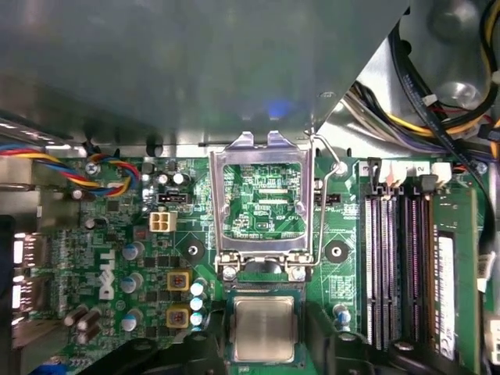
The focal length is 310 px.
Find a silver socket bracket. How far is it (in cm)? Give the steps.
Pixel: (280, 151)
Edge pixels: (212, 195), (312, 193)
Apparent size = √((312 − 212)² + (195 − 193)²) = 100 px
Actual size ≈ 4.7 cm
Depth = focal length × actual size ÷ apparent size = 310 × 4.7 ÷ 100 = 14.6 cm
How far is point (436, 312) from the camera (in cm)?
14.4
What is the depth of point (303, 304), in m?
0.16
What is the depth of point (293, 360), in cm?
15.5
